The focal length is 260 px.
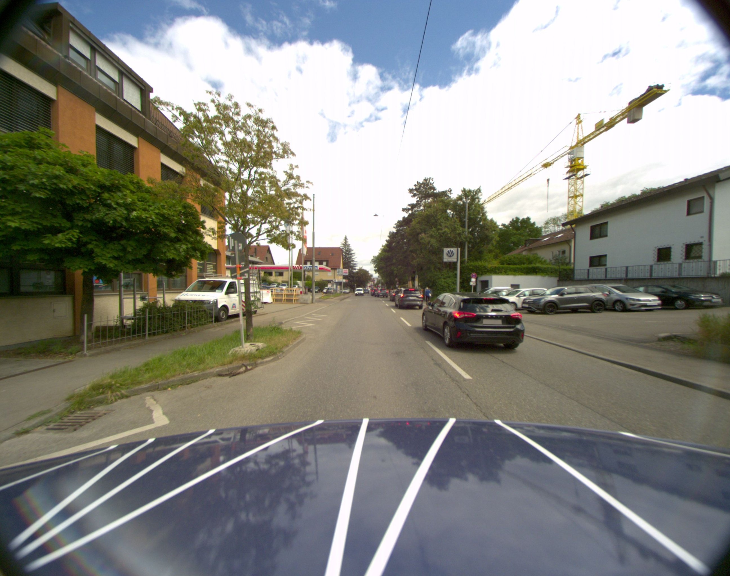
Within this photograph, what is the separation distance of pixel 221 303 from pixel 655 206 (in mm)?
28776

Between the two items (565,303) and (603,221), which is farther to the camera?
(603,221)

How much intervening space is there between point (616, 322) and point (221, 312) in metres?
16.6

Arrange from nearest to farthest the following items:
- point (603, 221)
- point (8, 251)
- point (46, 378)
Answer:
point (46, 378) → point (8, 251) → point (603, 221)

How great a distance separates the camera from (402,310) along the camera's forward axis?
63.7ft

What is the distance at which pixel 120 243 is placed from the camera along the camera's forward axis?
6.18m

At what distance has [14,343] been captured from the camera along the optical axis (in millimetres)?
6319

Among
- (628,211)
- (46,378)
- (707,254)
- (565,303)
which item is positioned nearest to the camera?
(46,378)

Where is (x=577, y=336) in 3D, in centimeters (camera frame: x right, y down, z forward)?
(703, 152, 855)

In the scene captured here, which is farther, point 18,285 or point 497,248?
point 497,248

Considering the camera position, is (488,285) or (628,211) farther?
(488,285)

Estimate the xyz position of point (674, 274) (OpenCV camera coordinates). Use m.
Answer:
(20.83, -1.09, 17.34)

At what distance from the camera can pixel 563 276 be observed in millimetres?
28387

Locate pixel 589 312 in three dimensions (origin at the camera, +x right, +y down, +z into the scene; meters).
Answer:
(13.20, 1.29, 15.20)

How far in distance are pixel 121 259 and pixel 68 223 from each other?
117 centimetres

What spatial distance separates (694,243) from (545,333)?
54.8 feet

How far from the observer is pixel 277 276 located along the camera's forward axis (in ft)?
242

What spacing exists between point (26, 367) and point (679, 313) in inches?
932

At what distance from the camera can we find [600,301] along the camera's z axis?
560 inches

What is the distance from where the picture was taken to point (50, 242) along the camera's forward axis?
5043 millimetres

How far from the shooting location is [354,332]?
9.82 meters

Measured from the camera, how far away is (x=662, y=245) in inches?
710

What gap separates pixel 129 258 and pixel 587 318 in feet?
57.1
